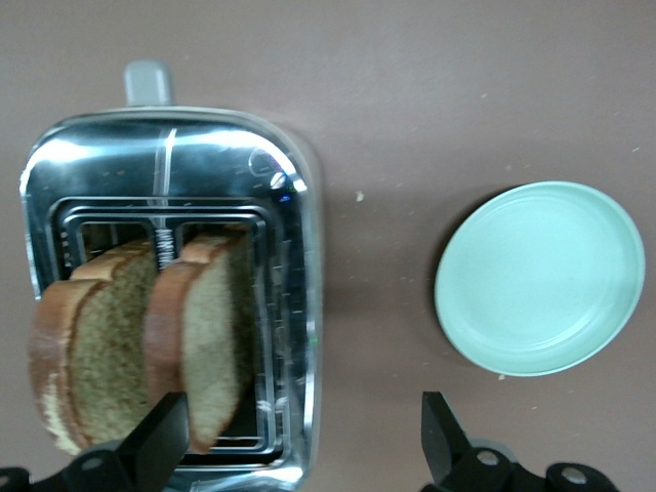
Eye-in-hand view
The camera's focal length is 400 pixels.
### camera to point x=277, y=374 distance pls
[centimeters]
22.8

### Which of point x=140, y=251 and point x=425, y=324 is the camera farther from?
point x=425, y=324

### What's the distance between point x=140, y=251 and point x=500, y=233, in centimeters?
31.5

